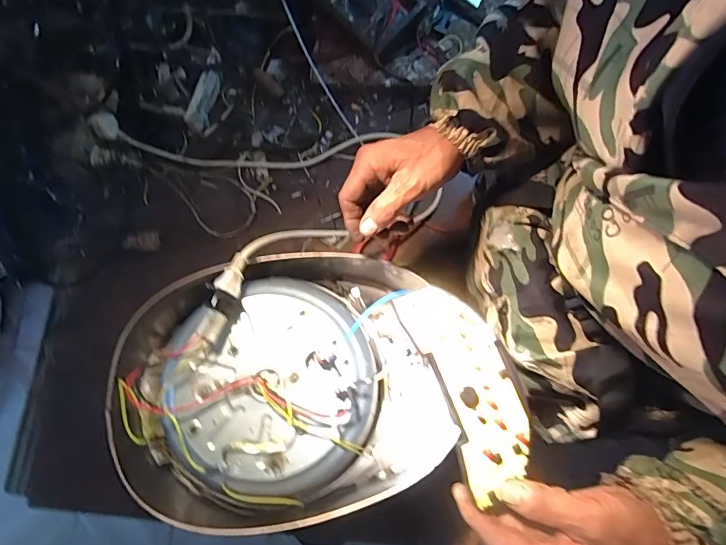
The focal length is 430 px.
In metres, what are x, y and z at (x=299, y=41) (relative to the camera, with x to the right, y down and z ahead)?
(-0.097, -0.352, 0.662)

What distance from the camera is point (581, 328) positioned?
1.307ft

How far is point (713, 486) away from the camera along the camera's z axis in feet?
0.999

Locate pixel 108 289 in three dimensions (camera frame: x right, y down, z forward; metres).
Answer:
(-0.348, 0.023, 0.594)

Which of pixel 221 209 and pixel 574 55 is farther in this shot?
pixel 221 209

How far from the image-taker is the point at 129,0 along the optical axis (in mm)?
613

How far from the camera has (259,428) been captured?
0.404 metres

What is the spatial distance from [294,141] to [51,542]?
137.2 cm

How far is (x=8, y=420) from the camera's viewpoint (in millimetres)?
1348

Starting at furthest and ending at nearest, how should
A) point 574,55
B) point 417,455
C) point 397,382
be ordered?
point 397,382
point 417,455
point 574,55

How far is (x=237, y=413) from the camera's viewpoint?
40.6 cm

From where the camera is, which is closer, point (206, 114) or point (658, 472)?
point (658, 472)

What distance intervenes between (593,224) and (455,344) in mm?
131

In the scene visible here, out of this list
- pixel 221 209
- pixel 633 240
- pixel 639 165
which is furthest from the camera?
pixel 221 209

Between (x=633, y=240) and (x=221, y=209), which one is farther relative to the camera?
(x=221, y=209)

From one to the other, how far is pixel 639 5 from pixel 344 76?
0.468 meters

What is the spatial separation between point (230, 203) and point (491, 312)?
408 millimetres

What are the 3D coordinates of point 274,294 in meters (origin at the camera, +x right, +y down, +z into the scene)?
(-0.090, 0.023, 0.440)

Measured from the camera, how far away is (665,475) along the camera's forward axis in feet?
1.027

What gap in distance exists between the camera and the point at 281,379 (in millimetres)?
420

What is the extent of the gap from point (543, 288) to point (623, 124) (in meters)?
0.186

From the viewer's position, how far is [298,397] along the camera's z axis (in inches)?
16.02

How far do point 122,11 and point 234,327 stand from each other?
0.507 m
